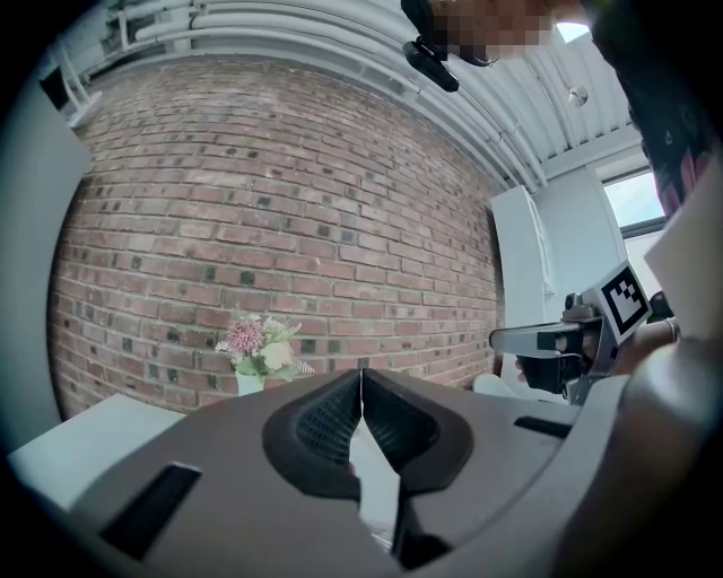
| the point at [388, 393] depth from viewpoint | 74 millimetres |
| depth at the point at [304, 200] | 515 millimetres |
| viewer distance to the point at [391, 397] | 71 millimetres |
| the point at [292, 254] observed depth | 481 millimetres |
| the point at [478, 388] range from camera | 653 millimetres |
